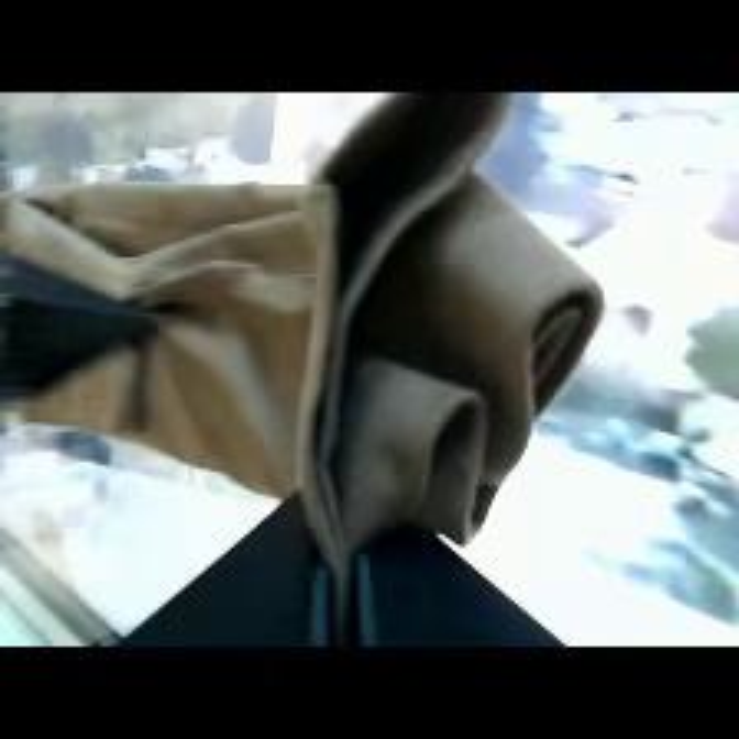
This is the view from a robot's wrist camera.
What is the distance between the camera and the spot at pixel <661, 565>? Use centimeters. 31.8 centimeters.
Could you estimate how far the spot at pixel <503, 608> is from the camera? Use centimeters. 10.9 centimeters.
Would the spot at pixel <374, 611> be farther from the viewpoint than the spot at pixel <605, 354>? Nope.
